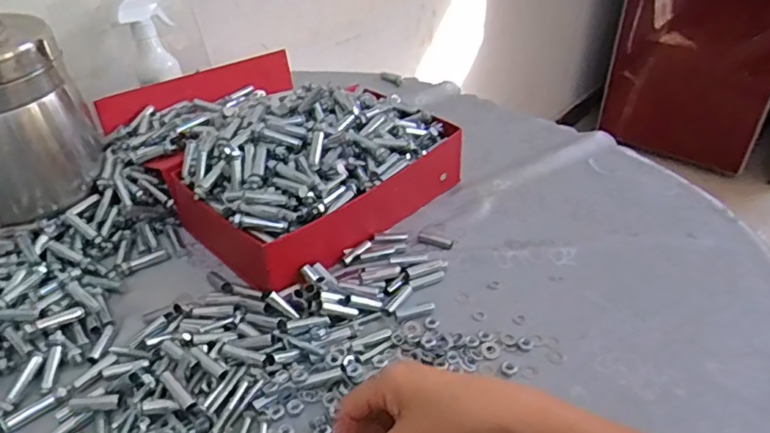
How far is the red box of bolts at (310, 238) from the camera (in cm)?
71.0
